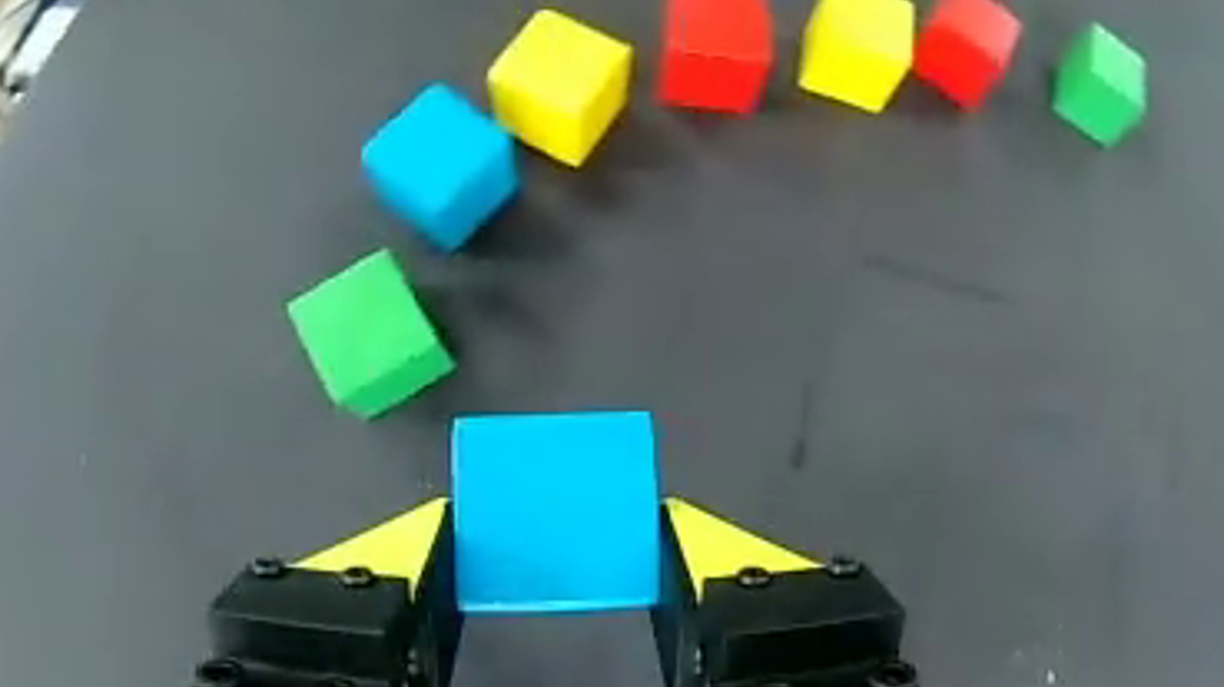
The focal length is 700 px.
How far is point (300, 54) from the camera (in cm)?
23.4
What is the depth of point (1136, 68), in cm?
20.8
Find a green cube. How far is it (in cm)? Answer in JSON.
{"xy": [373, 346], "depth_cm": 16.5}
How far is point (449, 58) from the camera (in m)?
0.233
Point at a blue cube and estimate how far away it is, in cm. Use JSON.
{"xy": [548, 492], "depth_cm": 10.0}
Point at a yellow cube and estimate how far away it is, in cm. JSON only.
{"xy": [860, 38], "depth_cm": 20.5}
